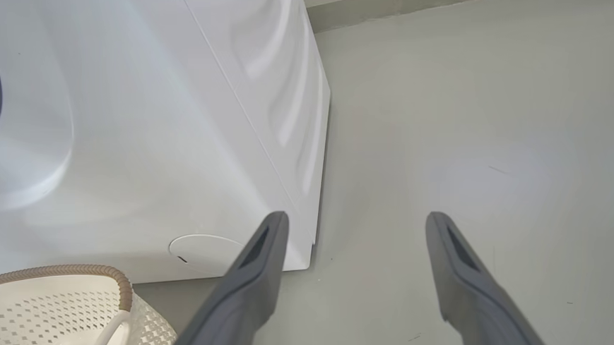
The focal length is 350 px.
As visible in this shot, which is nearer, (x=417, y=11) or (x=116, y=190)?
(x=116, y=190)

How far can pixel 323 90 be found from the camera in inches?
25.10

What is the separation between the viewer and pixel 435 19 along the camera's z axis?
0.838 metres

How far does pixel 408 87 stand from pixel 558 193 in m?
0.348

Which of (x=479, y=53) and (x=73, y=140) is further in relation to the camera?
(x=479, y=53)

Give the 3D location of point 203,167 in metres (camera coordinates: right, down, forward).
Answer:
(-0.087, -0.005, 0.308)

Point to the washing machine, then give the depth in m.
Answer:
(128,96), 0.256 m

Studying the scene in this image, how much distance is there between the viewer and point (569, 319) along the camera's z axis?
331mm

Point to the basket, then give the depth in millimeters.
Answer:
[14,343], 489 millimeters

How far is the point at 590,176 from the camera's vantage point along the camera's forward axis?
427 millimetres

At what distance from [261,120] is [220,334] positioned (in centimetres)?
30.4

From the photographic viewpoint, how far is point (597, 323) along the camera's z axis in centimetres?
32.0

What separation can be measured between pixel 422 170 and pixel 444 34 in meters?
0.430

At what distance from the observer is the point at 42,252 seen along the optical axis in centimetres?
46.4

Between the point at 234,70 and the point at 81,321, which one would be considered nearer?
the point at 234,70

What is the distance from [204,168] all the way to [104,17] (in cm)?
13.3

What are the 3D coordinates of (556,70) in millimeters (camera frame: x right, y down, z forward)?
(454, -187, 585)

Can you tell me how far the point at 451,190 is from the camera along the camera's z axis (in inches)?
19.09

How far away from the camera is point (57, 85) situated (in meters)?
0.281
